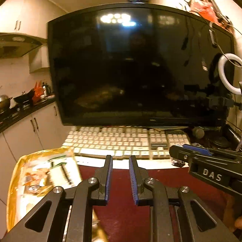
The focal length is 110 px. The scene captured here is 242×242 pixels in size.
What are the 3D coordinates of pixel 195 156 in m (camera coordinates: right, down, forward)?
(0.081, 0.037, 0.100)

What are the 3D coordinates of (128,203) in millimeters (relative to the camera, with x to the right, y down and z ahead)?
(17, 171, 194)

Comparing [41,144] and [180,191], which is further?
[41,144]

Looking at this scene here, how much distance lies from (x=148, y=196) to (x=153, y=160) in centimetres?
26.1

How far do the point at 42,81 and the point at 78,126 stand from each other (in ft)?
5.786

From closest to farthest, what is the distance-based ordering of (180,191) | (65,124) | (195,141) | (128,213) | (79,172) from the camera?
(180,191) → (128,213) → (79,172) → (195,141) → (65,124)

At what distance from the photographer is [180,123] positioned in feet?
1.329

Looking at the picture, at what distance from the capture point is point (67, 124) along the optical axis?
43.8cm

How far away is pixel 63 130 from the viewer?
147.2 centimetres

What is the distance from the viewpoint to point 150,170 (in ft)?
0.921

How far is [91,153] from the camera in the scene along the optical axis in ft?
1.042

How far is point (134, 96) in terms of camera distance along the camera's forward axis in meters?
0.371

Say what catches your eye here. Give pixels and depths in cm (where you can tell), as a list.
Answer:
- big dark monitor (140, 70): 33.0 cm
- large golden snack bag (47, 176): 20.5 cm
- ring light (233, 72)

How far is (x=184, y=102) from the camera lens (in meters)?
0.365

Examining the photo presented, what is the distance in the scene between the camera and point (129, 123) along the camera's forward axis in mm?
416

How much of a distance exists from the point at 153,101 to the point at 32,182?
1.425 ft

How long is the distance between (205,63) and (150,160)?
385 millimetres

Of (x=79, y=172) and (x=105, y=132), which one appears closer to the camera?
(x=79, y=172)
